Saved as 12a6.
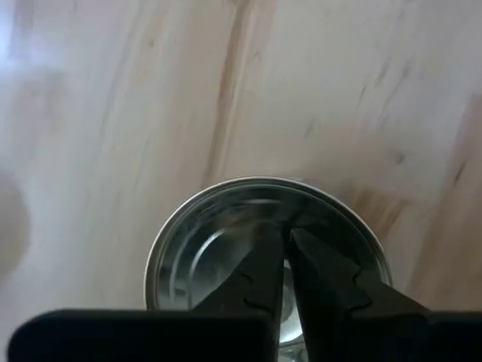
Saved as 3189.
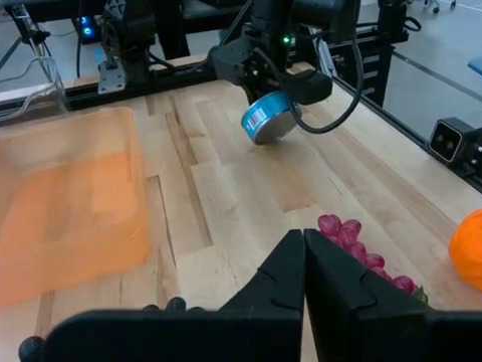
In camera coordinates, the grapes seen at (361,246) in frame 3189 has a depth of 0.275 metres.
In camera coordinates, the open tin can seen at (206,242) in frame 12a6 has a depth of 0.132 metres.
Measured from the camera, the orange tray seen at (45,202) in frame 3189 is 0.458 metres away.
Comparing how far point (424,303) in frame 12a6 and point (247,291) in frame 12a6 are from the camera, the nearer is point (247,291) in frame 12a6.
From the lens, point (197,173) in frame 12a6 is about 0.147 metres away.
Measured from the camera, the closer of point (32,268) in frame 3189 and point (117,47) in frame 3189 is point (32,268) in frame 3189.
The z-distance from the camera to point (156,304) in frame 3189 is 0.316 metres.
